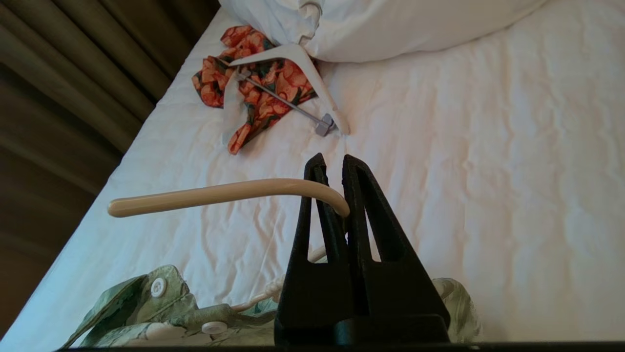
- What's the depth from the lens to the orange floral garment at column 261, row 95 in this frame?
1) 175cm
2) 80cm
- 2) 80cm
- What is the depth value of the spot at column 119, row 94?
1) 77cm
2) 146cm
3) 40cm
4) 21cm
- 2) 146cm
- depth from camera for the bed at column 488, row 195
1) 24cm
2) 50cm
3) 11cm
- 2) 50cm
